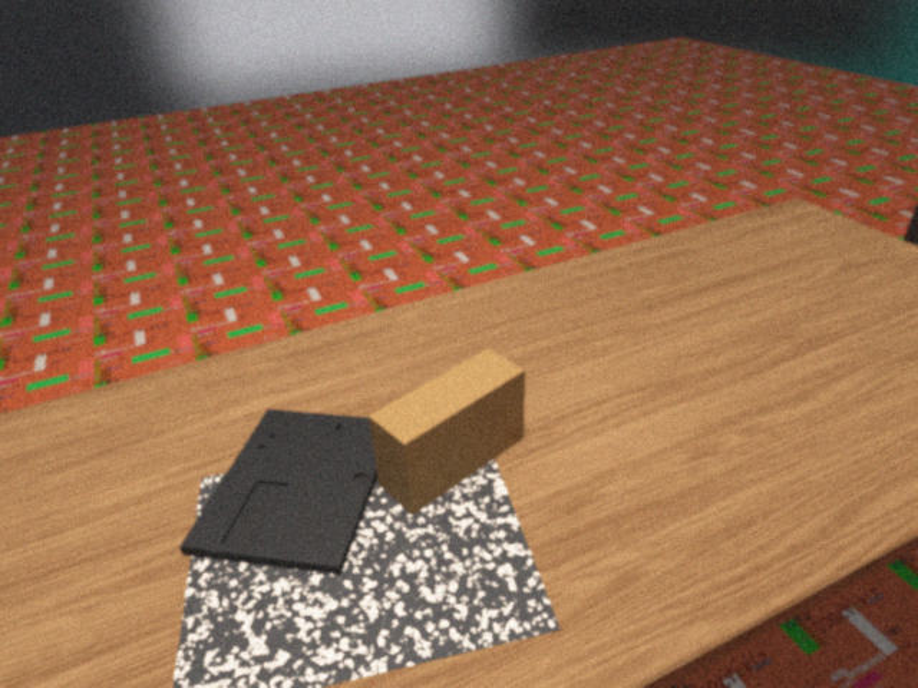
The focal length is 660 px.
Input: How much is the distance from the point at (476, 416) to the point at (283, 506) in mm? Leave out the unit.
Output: 213
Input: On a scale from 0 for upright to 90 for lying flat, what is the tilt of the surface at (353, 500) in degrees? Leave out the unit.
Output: 90
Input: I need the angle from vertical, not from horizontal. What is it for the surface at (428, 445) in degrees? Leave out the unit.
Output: 0
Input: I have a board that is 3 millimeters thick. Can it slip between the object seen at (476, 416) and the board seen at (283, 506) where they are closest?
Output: Yes
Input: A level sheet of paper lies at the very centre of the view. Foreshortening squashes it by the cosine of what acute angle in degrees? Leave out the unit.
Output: 56
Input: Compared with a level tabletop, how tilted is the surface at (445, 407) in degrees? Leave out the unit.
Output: 1
